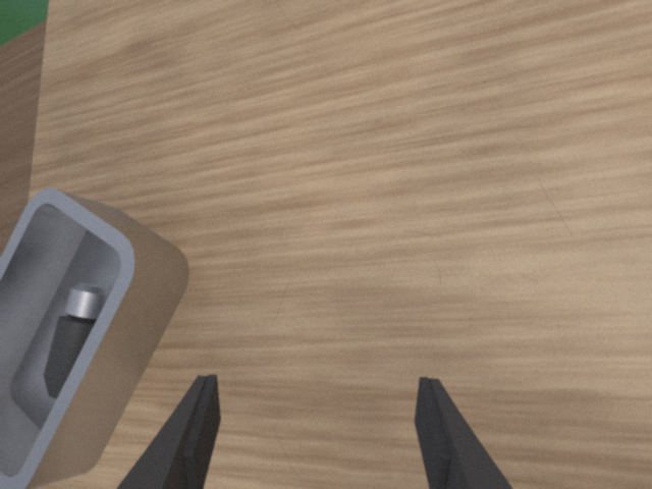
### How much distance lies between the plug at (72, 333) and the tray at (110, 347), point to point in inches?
0.9 inches.

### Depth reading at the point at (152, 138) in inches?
8.3 inches.

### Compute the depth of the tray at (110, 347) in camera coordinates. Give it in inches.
6.7 inches.

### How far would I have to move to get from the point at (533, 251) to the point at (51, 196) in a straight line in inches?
6.8 inches.

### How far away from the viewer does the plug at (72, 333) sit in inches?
7.2 inches.

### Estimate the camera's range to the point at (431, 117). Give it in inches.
6.4 inches.

